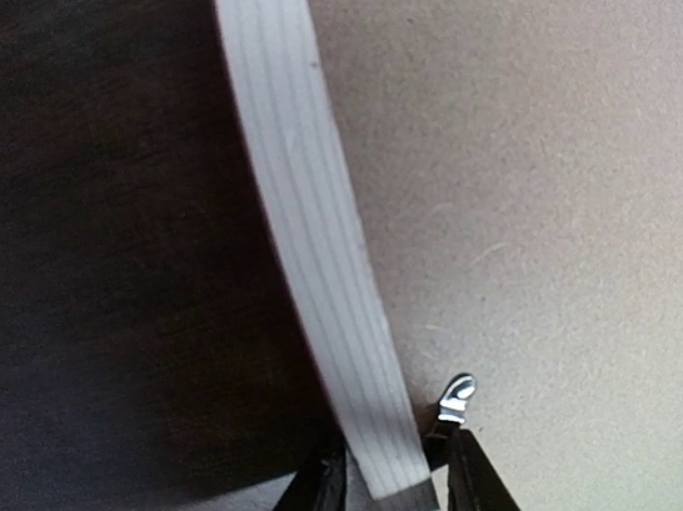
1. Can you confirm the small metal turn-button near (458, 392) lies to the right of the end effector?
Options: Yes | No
Yes
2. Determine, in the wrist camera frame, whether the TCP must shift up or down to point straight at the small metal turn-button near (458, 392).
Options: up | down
up
